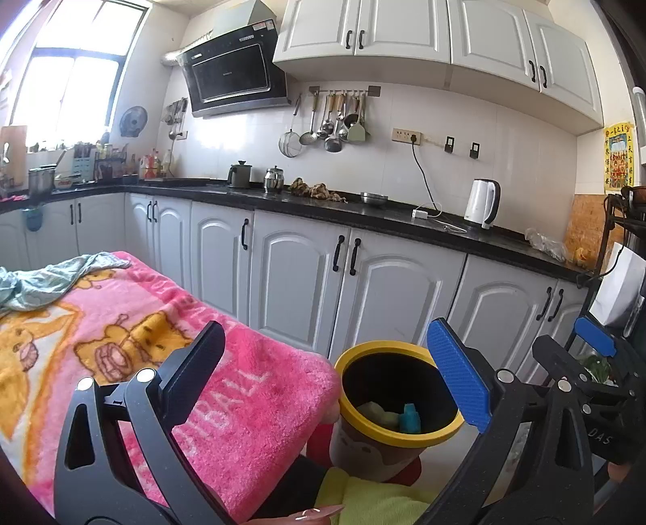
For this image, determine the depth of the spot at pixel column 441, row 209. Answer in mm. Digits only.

1179

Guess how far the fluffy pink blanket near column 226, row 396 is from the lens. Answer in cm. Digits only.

26.3

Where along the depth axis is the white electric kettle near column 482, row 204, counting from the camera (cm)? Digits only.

93.2

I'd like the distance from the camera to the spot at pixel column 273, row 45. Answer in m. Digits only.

1.006

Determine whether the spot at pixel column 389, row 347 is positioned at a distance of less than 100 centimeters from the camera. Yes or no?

yes

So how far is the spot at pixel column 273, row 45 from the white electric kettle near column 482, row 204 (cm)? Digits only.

138.4

